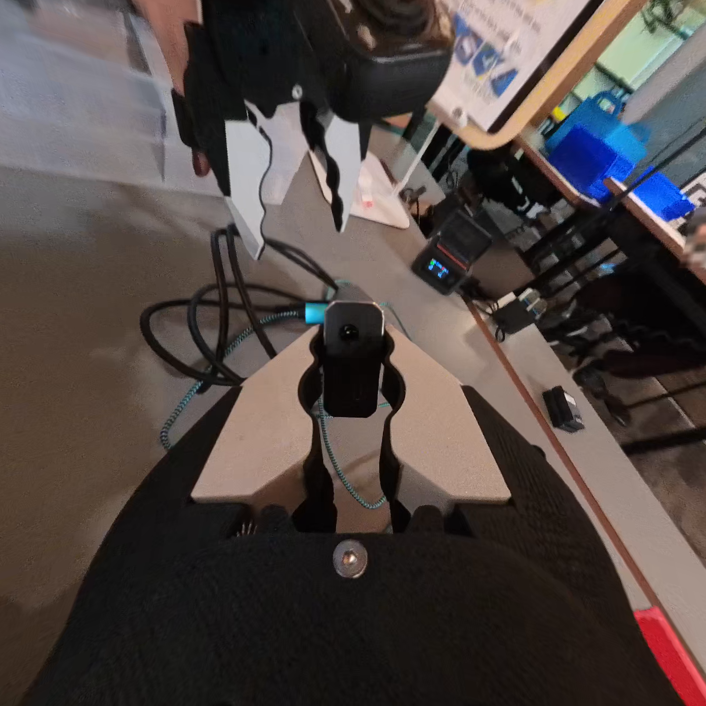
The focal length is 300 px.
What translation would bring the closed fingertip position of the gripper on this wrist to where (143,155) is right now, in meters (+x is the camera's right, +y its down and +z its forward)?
(-0.190, -0.166, 0.115)

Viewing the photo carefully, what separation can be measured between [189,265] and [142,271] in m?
0.039

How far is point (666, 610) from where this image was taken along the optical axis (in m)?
0.339

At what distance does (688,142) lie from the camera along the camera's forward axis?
1.036 m

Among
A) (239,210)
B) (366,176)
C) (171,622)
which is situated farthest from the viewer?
(366,176)

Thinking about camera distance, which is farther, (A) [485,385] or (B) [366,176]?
(B) [366,176]

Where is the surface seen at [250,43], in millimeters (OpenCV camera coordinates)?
(-45, -136, 130)

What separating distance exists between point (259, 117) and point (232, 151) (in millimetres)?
157

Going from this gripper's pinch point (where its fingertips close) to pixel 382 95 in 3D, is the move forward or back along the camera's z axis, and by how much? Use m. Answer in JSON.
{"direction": "back", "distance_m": 0.063}

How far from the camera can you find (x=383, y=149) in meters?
0.662

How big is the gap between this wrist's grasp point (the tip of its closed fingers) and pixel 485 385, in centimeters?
31.0

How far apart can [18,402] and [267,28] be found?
242mm

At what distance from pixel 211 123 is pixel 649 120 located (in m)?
4.261

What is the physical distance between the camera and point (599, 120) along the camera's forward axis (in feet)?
5.047

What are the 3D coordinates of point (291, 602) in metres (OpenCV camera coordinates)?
(-0.009, 0.038, 0.045)

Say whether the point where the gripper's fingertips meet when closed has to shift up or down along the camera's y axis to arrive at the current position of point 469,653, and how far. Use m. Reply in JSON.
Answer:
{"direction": "down", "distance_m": 0.054}

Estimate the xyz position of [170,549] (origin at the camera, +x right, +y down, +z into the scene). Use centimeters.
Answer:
(-3.4, 3.6, 5.5)

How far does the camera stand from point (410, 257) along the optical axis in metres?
0.478

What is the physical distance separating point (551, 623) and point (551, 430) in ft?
1.490

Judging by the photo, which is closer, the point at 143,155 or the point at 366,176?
the point at 143,155

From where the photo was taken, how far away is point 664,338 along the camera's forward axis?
1.201 metres

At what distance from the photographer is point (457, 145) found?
213.2 cm

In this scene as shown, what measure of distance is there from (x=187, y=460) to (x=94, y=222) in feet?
0.973

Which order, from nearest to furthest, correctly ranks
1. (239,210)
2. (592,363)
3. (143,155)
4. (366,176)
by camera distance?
(239,210) → (143,155) → (366,176) → (592,363)

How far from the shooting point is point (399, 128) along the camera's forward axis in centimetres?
80.9

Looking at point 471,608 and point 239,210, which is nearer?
point 471,608

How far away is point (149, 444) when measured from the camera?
0.197 metres
